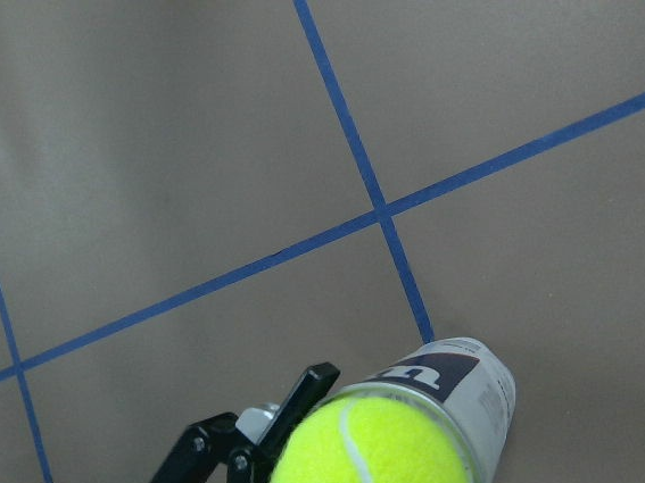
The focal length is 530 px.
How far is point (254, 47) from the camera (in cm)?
44.0
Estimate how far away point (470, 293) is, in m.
0.38
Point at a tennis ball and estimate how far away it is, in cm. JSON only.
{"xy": [369, 472], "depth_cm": 12.7}
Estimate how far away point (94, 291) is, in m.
0.49
